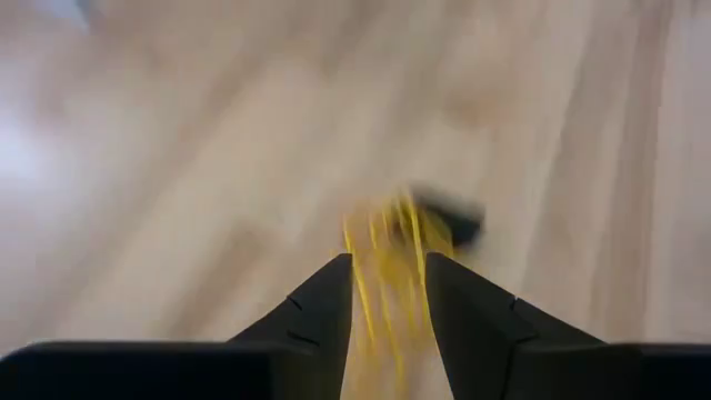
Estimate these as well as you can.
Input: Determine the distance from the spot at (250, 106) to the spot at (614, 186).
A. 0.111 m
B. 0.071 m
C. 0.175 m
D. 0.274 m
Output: D
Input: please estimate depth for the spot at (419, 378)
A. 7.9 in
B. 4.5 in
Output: A
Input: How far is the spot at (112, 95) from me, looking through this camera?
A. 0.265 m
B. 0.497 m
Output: A
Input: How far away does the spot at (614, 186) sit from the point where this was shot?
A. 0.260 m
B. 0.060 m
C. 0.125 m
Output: A
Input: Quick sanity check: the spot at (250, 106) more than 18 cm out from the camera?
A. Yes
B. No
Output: A
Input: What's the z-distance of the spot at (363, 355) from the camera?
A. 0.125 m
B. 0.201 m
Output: B
